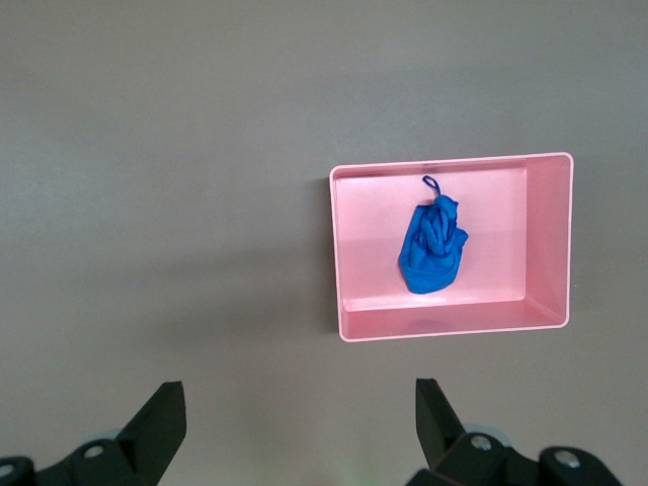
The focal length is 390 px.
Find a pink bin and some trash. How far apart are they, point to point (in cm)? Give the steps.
Pink bin: pixel (446, 322), depth ≈ 57.5 cm
Trash: pixel (432, 246), depth ≈ 56.8 cm
Difference across the image ≈ 11.4 cm
Depth difference = 57.5 − 56.8 = 0.7 cm
Straight-line distance = √(difference across the image² + depth difference²) = √(11.4² + 0.7²) = 11.4 cm
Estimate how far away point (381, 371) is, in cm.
65.0
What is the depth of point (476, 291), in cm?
62.8
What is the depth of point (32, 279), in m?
0.625
